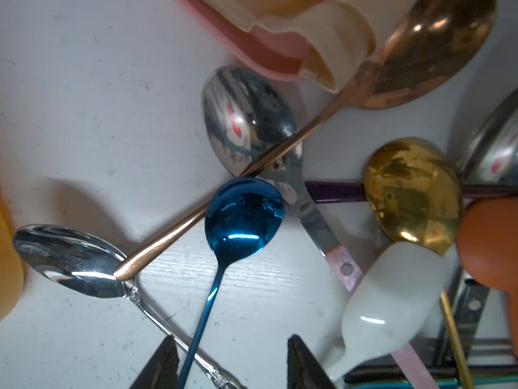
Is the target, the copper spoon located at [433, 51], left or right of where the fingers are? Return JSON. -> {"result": "right"}
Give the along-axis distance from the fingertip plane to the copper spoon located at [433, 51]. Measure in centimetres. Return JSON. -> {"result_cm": 4}
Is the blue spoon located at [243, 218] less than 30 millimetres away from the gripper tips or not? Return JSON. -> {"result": false}
